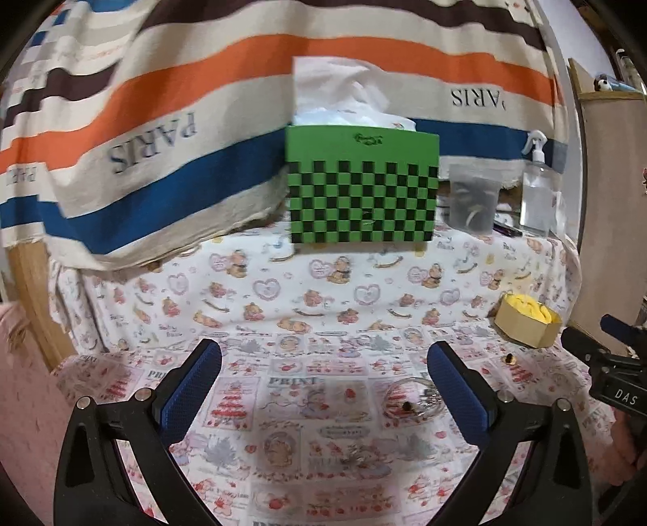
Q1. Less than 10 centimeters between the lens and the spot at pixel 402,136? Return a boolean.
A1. False

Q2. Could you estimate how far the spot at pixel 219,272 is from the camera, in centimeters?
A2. About 30.9 centimeters

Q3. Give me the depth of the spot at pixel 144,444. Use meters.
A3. About 0.042 meters

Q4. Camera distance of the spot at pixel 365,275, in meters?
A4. About 0.318 meters

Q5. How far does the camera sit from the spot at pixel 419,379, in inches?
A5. About 9.9 inches

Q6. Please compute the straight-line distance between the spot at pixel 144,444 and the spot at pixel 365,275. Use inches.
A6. About 11.7 inches

